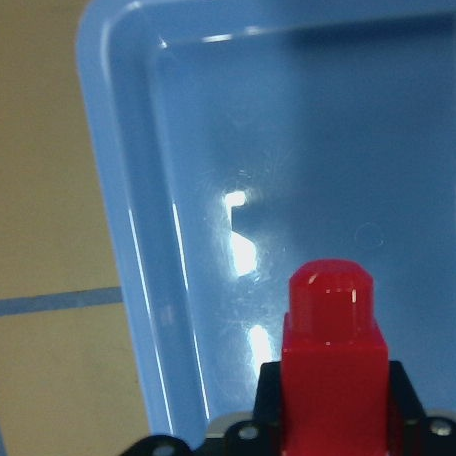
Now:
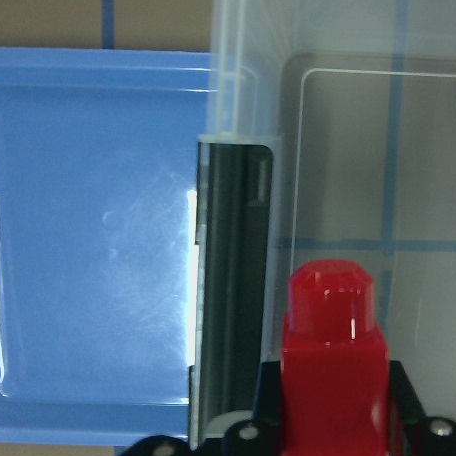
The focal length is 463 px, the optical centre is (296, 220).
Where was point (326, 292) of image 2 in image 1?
moved
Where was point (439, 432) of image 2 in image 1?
on the gripper
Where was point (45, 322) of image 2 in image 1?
hidden
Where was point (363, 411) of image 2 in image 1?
moved
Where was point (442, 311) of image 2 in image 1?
out of view
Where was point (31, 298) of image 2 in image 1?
hidden
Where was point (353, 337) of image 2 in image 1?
moved
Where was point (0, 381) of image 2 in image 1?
out of view
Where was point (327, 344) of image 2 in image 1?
moved
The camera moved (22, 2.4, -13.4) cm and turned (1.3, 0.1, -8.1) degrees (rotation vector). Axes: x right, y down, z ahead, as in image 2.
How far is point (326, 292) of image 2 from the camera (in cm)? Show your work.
Same point in image 1: it moved, so can't triangulate
Depth by eye ≈ 13.9 cm
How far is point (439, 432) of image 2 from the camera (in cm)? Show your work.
Same point in image 1: it moves with the camera, so can't triangulate
Depth by eye ≈ 11.0 cm
